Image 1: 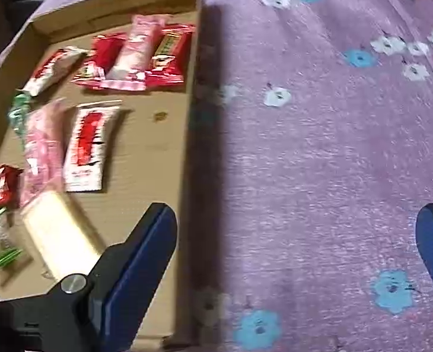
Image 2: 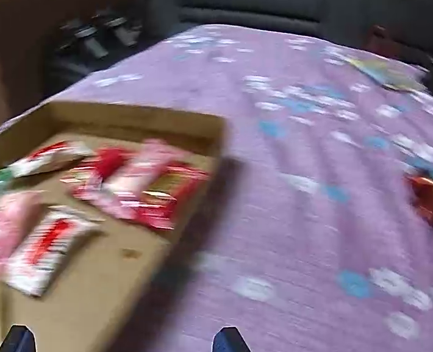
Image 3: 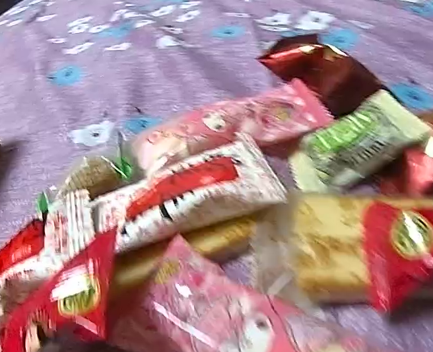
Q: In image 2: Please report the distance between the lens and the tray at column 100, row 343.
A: 152 millimeters
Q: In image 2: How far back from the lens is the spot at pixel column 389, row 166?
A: 343 millimeters
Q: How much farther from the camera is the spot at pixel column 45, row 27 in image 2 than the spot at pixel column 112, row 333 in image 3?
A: 1160 millimeters
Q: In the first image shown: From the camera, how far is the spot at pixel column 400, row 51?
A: 243 millimeters
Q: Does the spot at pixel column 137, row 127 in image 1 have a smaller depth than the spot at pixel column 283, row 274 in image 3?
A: no
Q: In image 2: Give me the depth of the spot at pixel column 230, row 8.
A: 1503 millimeters
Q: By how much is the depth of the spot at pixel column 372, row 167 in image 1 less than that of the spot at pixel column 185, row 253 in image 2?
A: 48 millimeters
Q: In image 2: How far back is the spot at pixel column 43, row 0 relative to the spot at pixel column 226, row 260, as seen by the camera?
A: 979 millimeters
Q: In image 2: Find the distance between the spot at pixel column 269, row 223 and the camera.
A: 278 millimeters
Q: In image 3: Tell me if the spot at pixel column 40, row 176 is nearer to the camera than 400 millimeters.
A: yes
